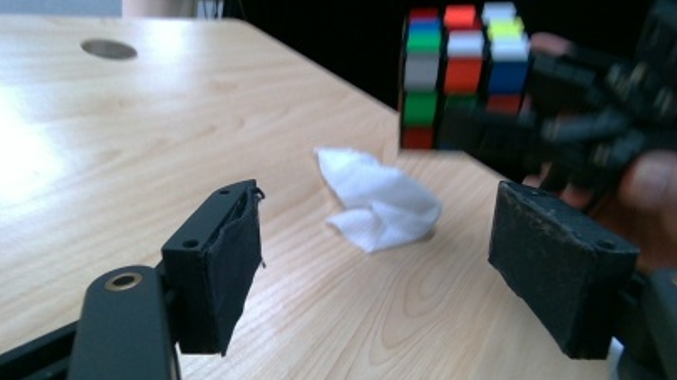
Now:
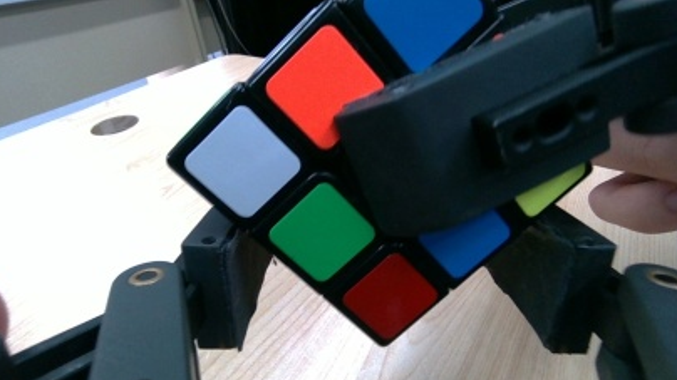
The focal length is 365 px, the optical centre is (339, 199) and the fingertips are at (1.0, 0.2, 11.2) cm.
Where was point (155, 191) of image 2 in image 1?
[147, 142]
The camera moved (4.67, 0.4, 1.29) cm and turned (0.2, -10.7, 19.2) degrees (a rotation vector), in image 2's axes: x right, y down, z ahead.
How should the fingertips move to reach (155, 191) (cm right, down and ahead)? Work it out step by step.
In image 1: (147, 142)
Lens distortion: small
Corrected for the turn = (147, 142) rotated by (-0.2, 10.7, -19.2) degrees = (219, 198)
Disparity in x = 219 - 155 = 64 px
Pixels from centre = 219 - 339 = -120 px
Depth = (focal length * move right - pixels from centre * move ahead) / disparity = (365 * 4.67 - (-120) * 1.29) / 64 = (1704.55 - (-154.8)) / 64 = 1859.35 / 64 = 29.1 cm
Right of the camera = (x - centre x) * depth / focal length = (155 - 339) * 29.1 / 365 = -14.7 cm
Down from the camera = (y - centre y) * depth / focal length = (191 - 199) * 29.1 / 365 = -0.6 cm
Offset = (right, down, depth) - fingertips = (-14.7, -0.6, 29.1) - (1.0, 0.2, 11.2) = (-15.7, -0.8, 17.9) cm
Between the fingers? no
